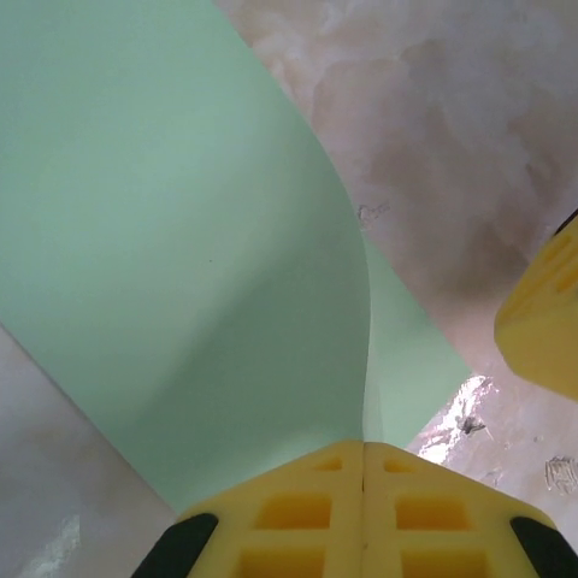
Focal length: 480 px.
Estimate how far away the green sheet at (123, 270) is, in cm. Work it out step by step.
Physical span ≈ 10.3 cm
Endpoints: (18, 339), (318, 144)
Apparent span = √((318 − 18)² + (339 − 144)²) = 358 px
Depth = focal length × physical span / apparent span = 480 × 10.3 / 358 = 13.8 cm
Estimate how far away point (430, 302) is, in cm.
16.3
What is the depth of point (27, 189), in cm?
12.7
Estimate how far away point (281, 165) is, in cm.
15.3
